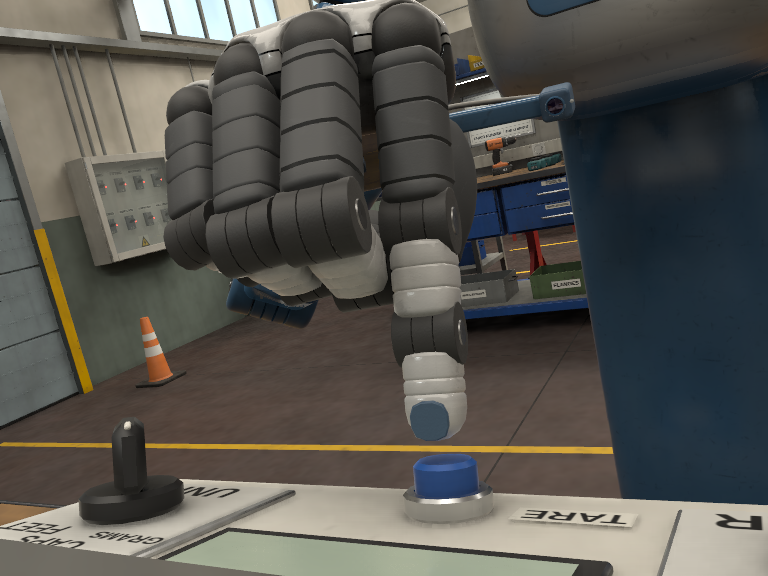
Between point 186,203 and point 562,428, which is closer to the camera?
point 186,203

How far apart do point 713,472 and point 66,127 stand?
513.0 centimetres

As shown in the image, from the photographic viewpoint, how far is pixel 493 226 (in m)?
3.64

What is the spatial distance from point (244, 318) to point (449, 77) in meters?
6.28

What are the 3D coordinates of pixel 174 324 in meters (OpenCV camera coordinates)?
(-1.808, 0.315, 5.614)

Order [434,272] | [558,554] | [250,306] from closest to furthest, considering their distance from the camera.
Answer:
[558,554]
[434,272]
[250,306]

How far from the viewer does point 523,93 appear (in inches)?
27.63

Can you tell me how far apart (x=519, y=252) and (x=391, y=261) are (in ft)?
21.66

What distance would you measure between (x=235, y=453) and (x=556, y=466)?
1440 mm

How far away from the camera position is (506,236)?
810.4 centimetres

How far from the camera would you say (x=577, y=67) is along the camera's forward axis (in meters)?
0.65

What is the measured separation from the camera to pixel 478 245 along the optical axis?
477.3 cm

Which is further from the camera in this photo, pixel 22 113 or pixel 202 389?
pixel 22 113

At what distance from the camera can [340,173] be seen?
0.605 ft

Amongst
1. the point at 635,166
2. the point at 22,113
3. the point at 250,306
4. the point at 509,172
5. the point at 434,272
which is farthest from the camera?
the point at 22,113

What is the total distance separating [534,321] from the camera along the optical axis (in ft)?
12.96

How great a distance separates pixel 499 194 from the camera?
363.7 centimetres

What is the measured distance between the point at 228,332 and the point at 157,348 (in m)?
1.33

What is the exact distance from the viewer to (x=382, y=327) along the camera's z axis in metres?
4.68

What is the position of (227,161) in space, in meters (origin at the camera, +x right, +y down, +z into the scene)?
(-0.050, -0.040, 0.207)

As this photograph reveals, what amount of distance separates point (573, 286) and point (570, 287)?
0.058 feet

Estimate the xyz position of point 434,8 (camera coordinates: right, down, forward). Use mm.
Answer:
(812, -4492, 10454)

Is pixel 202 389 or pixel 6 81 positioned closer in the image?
pixel 202 389
